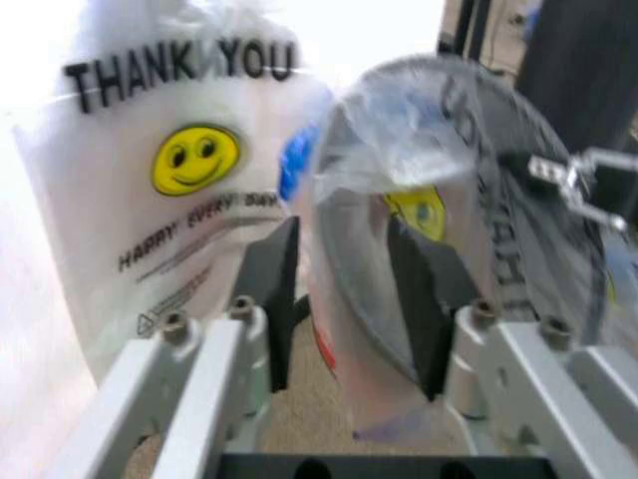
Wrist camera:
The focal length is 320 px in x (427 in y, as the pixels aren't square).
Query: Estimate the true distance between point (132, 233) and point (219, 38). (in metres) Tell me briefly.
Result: Straight-line distance, point (132, 233) to point (219, 38): 0.18 meters.
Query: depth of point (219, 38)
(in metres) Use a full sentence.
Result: Relative to the camera, point (219, 38) sits at a depth of 0.34 meters.
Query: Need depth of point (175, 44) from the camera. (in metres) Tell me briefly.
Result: Point (175, 44) has a depth from the camera of 0.32 meters.
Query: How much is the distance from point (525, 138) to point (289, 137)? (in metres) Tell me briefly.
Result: The estimated distance from point (289, 137) to point (525, 138) is 0.25 meters.
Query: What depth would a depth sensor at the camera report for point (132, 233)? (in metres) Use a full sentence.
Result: The distance between the camera and point (132, 233) comes out to 0.34 meters.
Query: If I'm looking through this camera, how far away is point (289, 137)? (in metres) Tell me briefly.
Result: Point (289, 137) sits 0.40 meters from the camera.
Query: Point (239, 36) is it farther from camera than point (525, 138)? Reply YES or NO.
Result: YES.
